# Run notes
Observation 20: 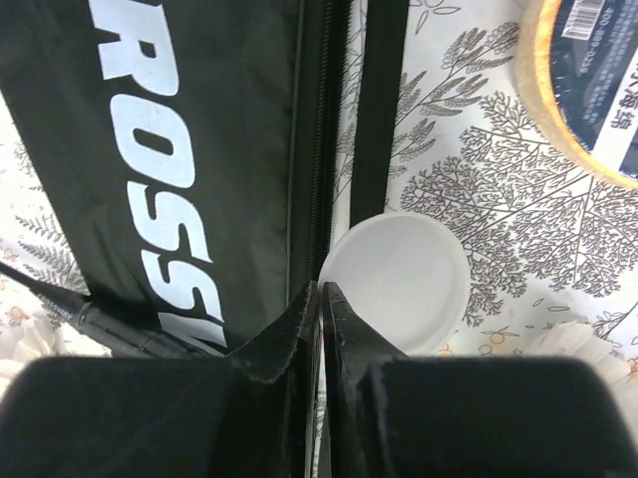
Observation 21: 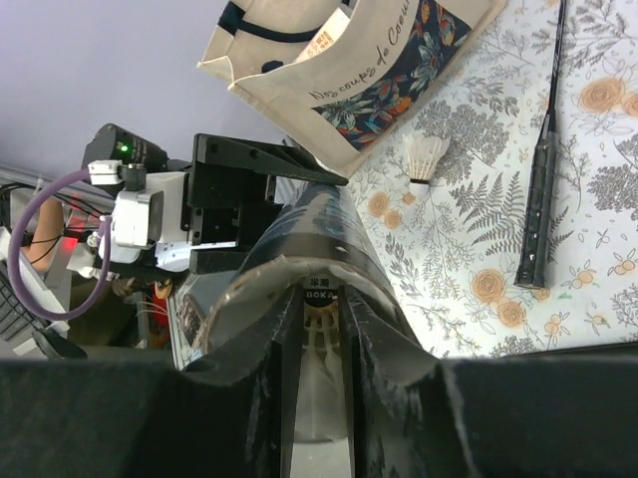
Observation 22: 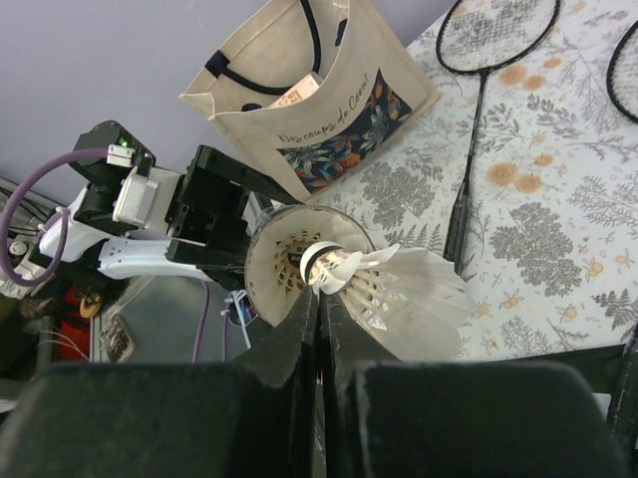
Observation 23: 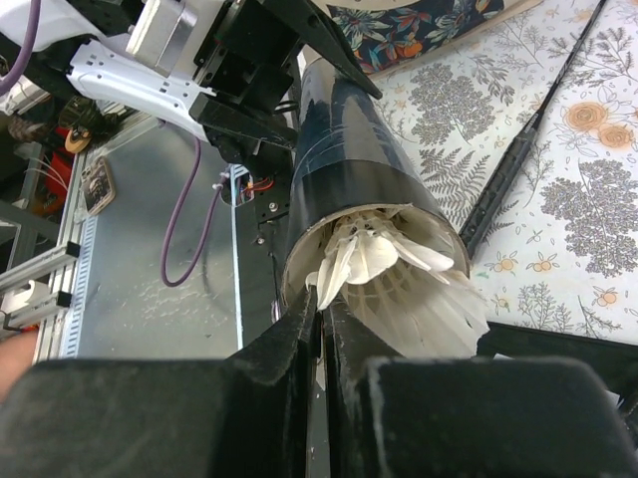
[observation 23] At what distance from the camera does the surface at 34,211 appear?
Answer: Approximately 2239 millimeters.
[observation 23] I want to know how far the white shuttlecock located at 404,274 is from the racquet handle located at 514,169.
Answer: They're about 343 millimeters apart.
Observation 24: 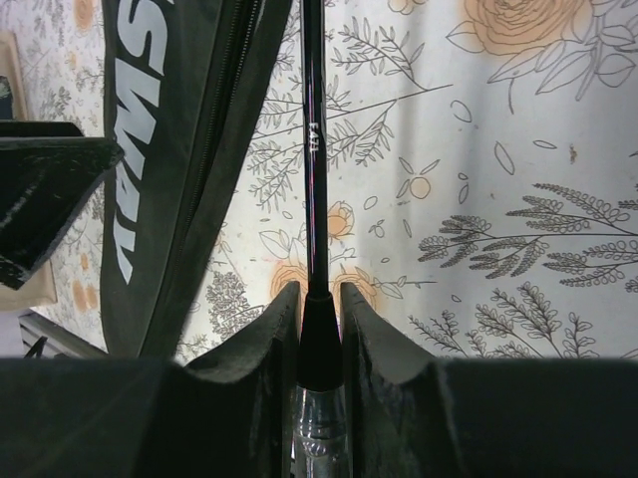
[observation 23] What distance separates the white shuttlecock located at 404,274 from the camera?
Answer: It's 163 millimeters away.
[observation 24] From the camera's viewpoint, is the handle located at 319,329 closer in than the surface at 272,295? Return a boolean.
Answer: True
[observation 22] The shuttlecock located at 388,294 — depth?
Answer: About 158 millimeters from the camera.
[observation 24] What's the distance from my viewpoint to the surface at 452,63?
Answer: About 148 millimeters.
